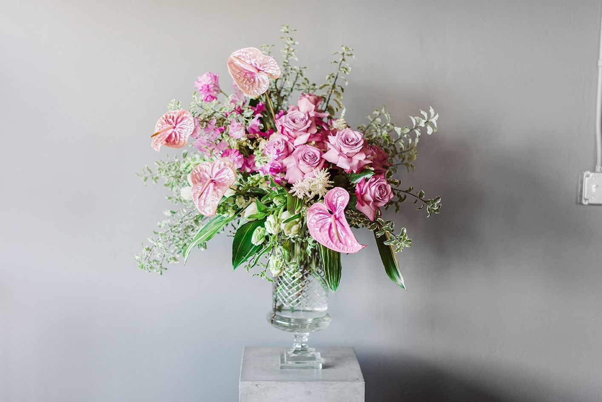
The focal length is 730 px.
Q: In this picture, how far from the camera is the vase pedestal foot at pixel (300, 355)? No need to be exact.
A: Roughly 145 centimetres.
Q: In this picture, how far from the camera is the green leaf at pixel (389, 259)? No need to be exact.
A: Roughly 135 centimetres.
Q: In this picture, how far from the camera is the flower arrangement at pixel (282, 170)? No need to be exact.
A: Roughly 131 centimetres.
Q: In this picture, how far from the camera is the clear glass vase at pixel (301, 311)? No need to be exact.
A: Roughly 143 centimetres.
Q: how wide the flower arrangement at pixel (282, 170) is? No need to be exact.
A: Something like 54 centimetres.
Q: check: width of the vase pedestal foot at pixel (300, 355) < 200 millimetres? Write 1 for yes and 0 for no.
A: 1
